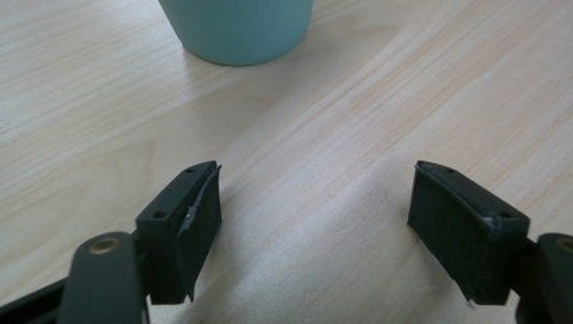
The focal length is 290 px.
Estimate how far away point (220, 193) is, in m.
0.11
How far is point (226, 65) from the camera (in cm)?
14.1
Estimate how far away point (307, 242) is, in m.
0.10
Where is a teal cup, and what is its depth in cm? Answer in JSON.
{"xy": [237, 33], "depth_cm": 12.3}
